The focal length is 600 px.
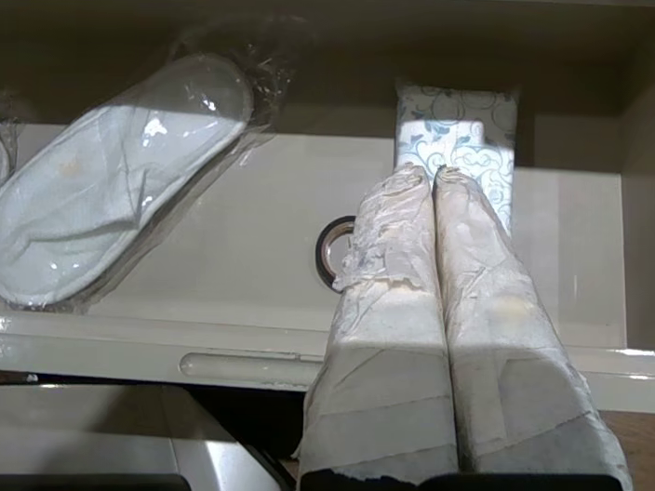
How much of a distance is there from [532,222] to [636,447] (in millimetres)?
518

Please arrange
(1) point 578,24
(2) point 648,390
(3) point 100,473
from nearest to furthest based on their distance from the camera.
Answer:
(2) point 648,390 → (1) point 578,24 → (3) point 100,473

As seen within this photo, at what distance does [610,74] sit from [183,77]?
382 mm

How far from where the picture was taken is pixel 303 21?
0.516 meters

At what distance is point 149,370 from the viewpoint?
1.169ft

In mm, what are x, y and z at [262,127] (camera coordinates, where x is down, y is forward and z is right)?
(-106, 546, -56)

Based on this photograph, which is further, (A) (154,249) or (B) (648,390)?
(A) (154,249)

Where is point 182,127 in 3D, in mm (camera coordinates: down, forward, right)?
(-102, 529, -123)

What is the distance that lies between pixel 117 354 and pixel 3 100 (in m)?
0.345

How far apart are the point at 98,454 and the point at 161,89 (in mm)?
375

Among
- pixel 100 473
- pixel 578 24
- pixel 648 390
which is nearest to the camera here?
pixel 648 390

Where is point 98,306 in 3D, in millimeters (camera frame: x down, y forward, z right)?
(51, 528, -191)

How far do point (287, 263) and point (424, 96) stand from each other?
0.609ft

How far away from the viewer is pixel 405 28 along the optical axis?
49.9 cm

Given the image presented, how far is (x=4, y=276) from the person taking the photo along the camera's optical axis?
50.9cm

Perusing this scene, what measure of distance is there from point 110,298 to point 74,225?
69mm

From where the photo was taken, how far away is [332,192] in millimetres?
534

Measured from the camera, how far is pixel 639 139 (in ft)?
1.541

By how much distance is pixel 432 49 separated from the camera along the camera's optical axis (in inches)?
20.85

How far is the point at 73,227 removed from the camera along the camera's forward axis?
50.5 centimetres

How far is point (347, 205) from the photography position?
528 mm

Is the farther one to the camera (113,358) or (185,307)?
(185,307)
